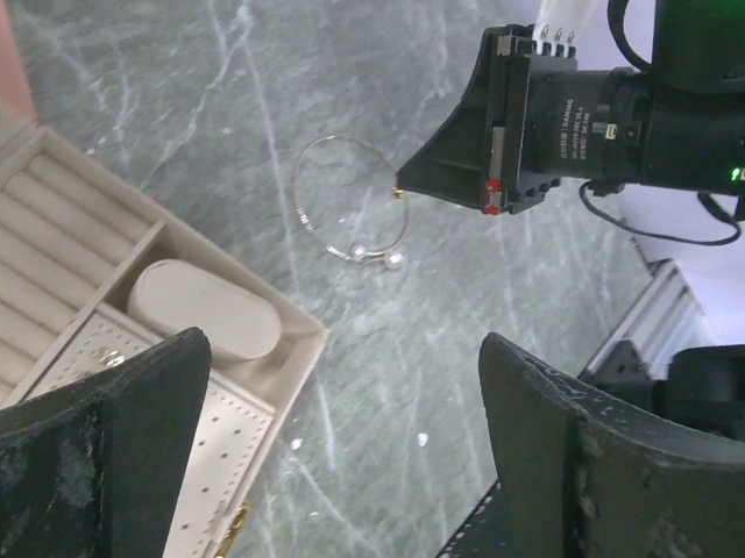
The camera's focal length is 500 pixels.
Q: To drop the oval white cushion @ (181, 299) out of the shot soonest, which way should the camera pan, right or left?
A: Right.
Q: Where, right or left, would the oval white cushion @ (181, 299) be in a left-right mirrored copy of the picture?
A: Right.
